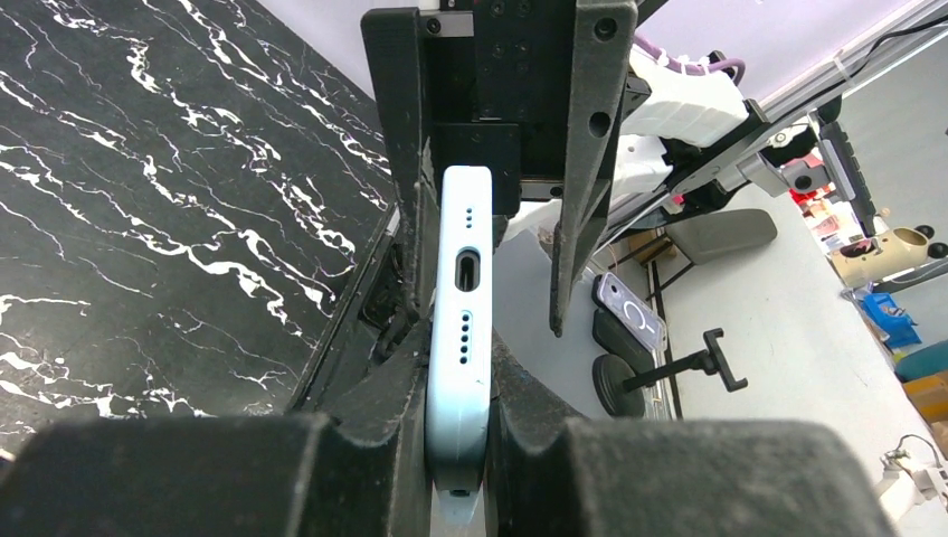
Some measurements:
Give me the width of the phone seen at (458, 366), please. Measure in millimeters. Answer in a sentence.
Width-wise, the phone seen at (458, 366) comes in at 11 mm.
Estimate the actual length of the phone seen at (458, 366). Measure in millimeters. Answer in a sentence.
The physical length of the phone seen at (458, 366) comes to roughly 72 mm.
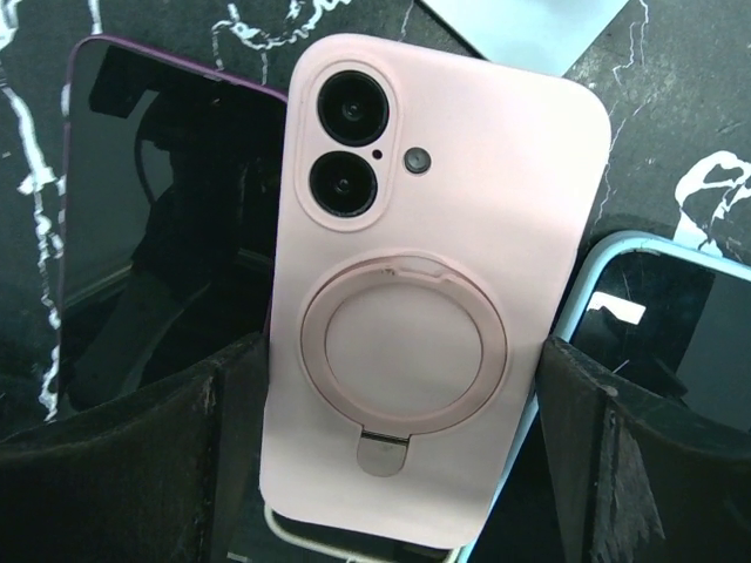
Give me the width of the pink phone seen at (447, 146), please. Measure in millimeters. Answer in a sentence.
Width-wise, the pink phone seen at (447, 146) comes in at 72 mm.
